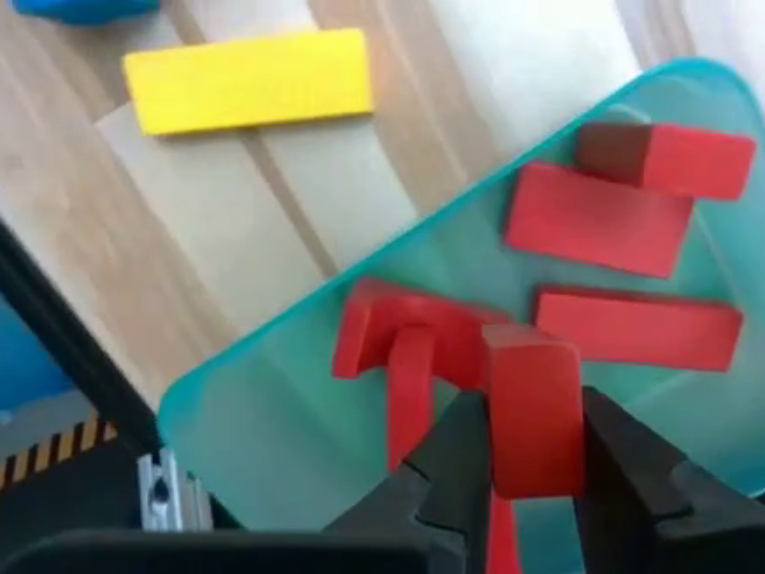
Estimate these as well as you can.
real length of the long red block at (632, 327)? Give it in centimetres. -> Probably 7.5 centimeters.
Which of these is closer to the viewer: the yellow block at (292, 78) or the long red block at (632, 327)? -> The yellow block is the nearer one.
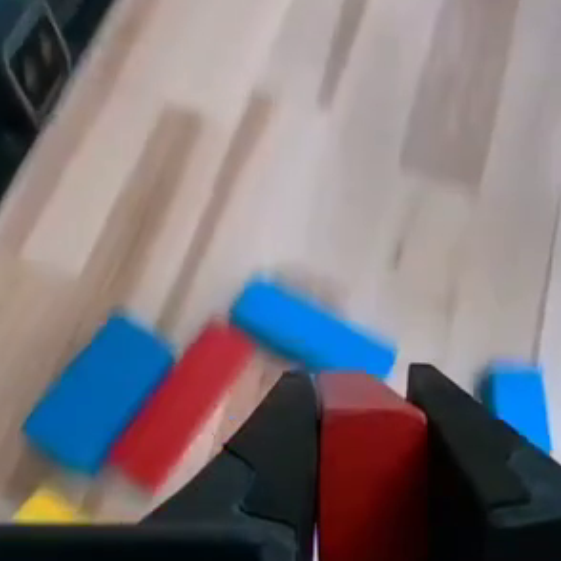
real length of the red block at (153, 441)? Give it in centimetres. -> Probably 7.5 centimeters.
